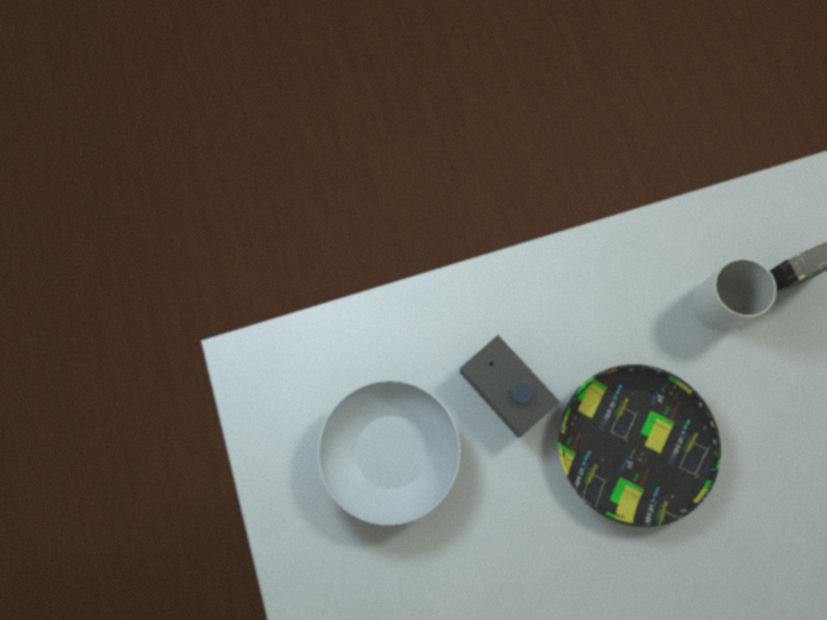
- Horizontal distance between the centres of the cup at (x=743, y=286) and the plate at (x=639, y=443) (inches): 7 in
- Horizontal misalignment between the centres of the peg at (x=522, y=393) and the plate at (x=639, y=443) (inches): 5 in
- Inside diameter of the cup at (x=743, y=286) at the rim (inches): 2 in
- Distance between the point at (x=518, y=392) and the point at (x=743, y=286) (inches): 11 in
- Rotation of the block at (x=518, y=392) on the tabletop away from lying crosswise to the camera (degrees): 49°
